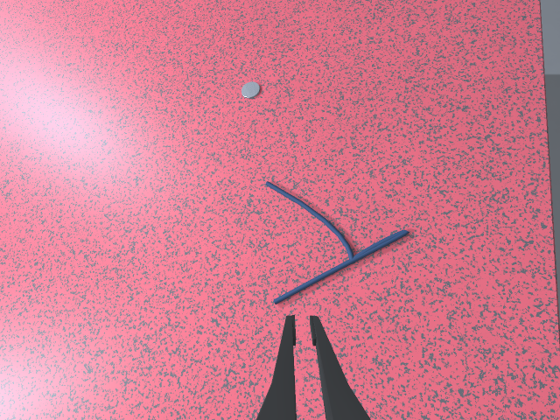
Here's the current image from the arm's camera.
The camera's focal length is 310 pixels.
Between the coin at (250, 89) and the surface at (339, 197), the distance is sixteen centimetres.
From where the picture was taken, the surface at (556, 327) is about twenty-two centimetres away.
Comparing the surface at (86, 417) and the coin at (250, 89), the smaller distance from the camera belongs to the surface at (86, 417).
The distance between the camera and the surface at (341, 295) comes out to twenty-six centimetres.
In the comparison between the surface at (226, 73) and the surface at (546, 65), the closer to the camera is the surface at (226, 73).
The distance separating the surface at (152, 143) and the surface at (86, 417) is roughly twenty-seven centimetres.
Between the surface at (152, 143) and the surface at (339, 197), the object deeper in the scene is the surface at (152, 143).
